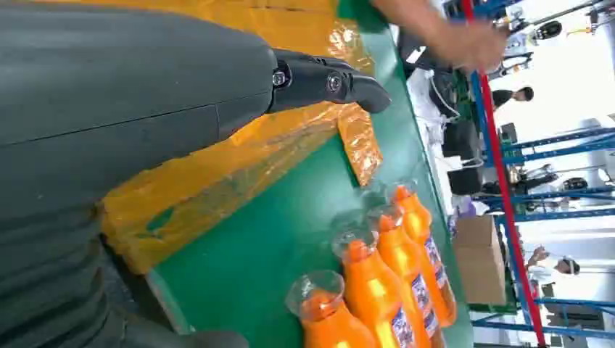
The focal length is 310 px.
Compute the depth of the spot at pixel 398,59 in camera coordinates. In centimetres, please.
78.4
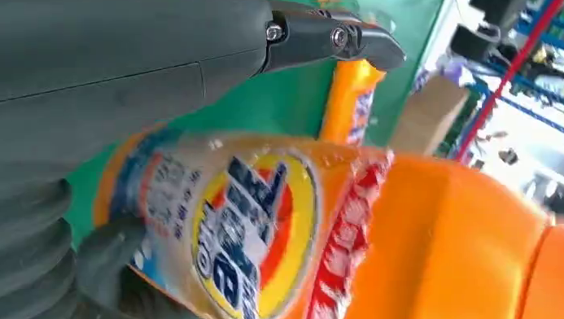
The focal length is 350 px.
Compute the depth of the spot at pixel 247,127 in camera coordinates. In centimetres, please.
44.0
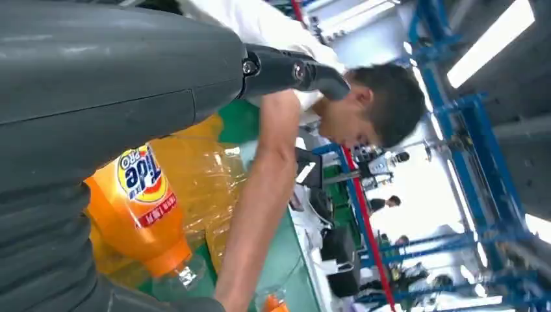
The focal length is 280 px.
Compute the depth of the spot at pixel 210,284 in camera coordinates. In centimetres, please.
41.3
